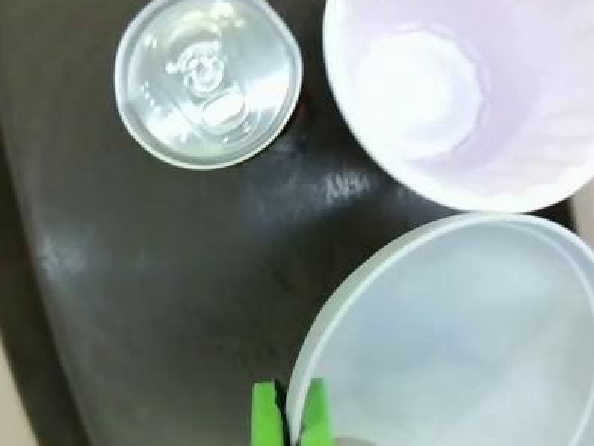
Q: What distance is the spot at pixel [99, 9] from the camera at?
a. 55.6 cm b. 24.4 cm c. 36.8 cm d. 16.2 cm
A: b
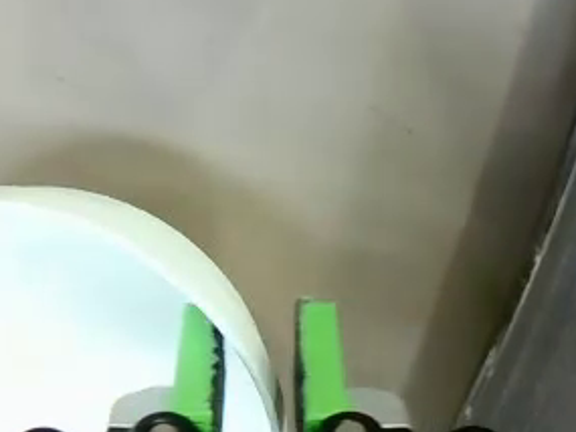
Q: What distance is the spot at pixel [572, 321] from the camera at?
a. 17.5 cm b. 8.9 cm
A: a
